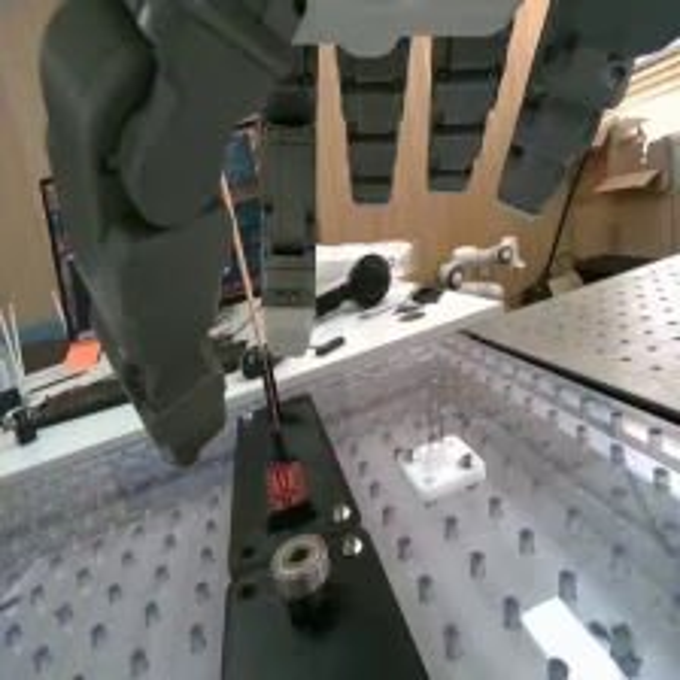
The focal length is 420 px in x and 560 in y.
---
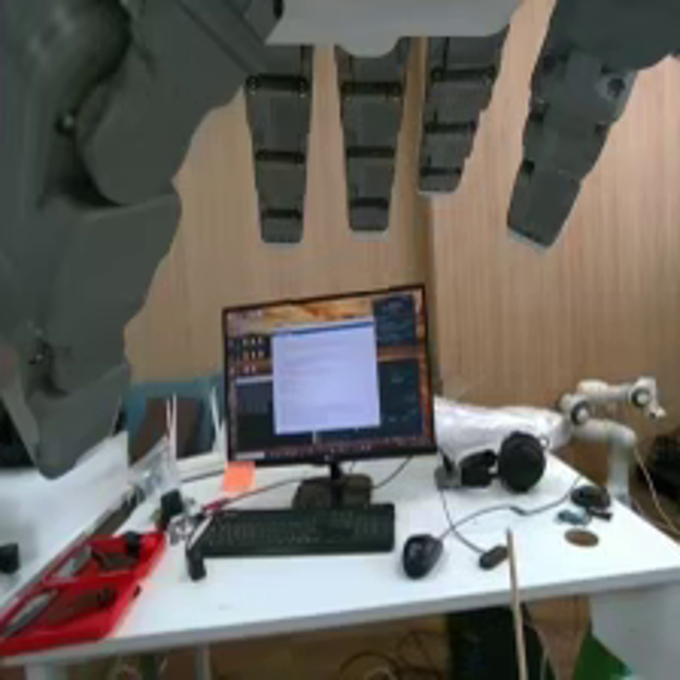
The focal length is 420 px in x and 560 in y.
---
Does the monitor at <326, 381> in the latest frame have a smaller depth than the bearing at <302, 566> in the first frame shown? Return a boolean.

False

